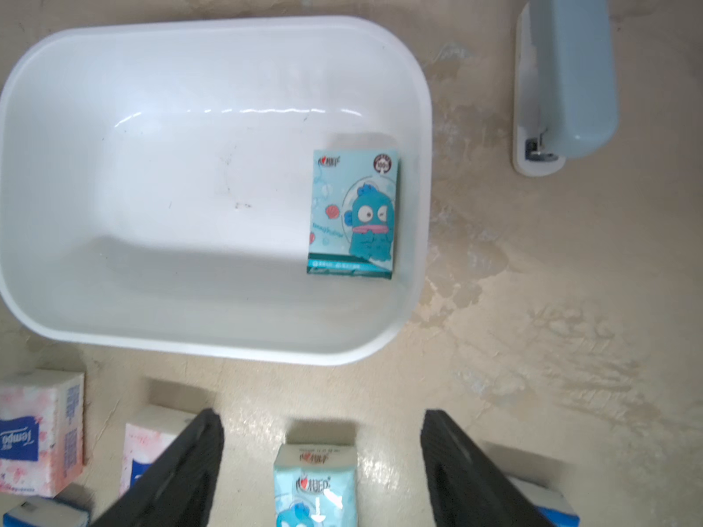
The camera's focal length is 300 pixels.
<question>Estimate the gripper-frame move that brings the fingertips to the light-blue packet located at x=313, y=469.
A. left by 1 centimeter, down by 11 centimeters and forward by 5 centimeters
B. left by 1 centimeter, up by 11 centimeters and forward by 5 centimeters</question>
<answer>A.</answer>
